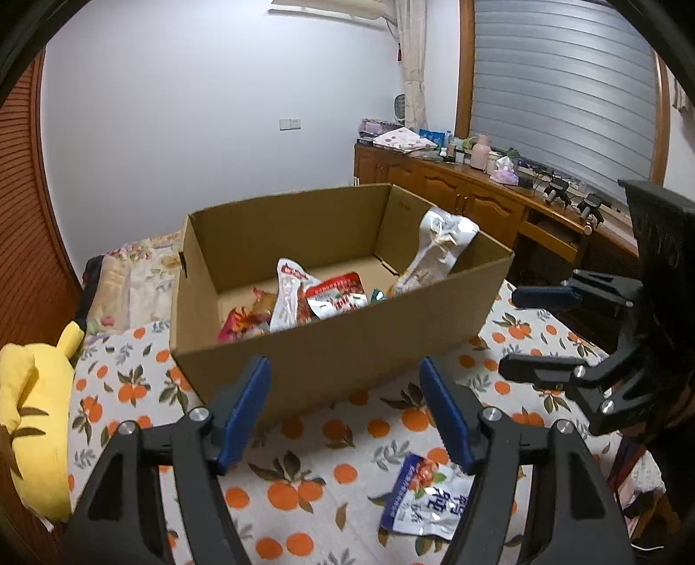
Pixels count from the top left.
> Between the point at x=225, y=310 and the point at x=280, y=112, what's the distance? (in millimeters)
~1867 mm.
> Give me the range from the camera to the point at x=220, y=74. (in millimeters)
~1256 mm.
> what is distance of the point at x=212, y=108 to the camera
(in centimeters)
~137 cm.
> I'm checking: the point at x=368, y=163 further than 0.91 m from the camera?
Yes.
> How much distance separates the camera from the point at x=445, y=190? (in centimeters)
~148 cm.
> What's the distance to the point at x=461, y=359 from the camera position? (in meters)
~0.28 m.
